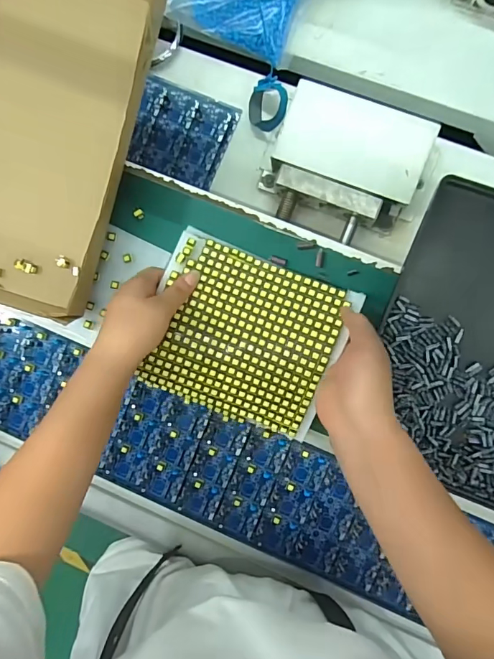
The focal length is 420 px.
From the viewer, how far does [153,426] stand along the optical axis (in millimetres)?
507

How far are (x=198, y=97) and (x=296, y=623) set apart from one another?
60.6cm

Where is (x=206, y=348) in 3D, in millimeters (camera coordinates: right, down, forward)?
(-42, 20, 437)

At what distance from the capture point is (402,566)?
0.324 m

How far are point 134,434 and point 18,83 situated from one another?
424mm

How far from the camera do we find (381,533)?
1.085ft

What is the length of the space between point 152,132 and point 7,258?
263mm

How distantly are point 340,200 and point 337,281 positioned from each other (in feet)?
0.406

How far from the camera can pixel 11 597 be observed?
283 millimetres

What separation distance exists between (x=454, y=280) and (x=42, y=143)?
1.568 feet

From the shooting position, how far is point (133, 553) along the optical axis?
500mm

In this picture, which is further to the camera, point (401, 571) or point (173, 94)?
point (173, 94)

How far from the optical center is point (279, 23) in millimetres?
555

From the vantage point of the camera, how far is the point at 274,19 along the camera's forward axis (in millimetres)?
552

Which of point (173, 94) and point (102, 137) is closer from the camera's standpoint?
point (102, 137)

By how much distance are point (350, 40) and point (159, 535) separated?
2.257 feet

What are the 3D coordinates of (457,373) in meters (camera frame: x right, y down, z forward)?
(0.213, 0.045, 0.426)

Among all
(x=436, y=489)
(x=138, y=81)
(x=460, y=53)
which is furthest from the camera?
(x=460, y=53)

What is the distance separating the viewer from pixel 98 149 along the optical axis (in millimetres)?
509

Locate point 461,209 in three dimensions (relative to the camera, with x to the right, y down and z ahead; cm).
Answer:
(19.6, -11.0, 38.5)

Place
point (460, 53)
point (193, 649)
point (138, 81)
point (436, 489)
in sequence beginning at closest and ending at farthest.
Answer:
point (193, 649), point (436, 489), point (138, 81), point (460, 53)

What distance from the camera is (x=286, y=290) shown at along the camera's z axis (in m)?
0.437

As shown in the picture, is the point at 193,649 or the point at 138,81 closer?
the point at 193,649
